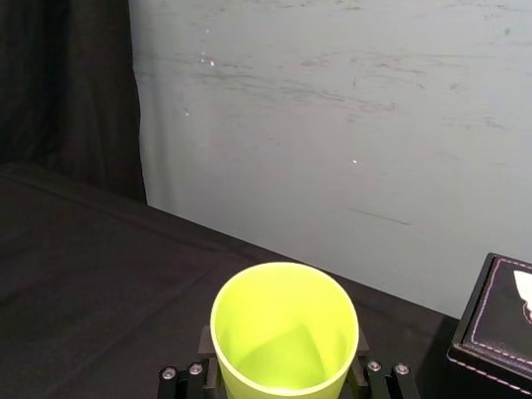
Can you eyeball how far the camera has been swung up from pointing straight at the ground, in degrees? 65
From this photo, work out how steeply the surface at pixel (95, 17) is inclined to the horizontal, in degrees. 90
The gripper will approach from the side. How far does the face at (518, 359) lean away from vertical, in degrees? 89
